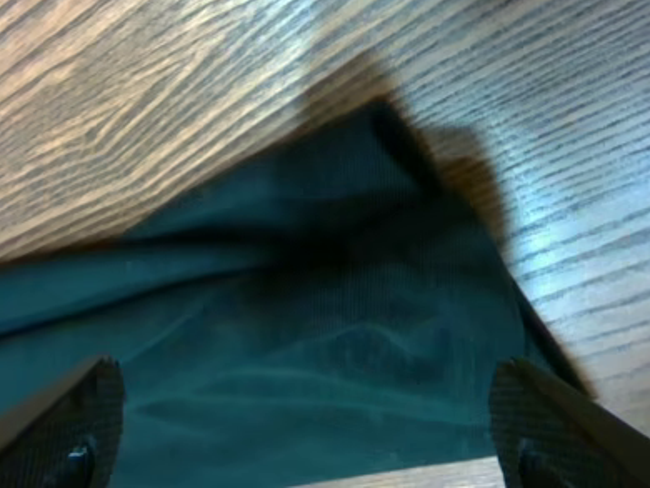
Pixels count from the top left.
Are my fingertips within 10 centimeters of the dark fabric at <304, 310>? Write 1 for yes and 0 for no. 1
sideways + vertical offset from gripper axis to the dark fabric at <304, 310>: 0.1 centimeters to the left; 3.3 centimeters down
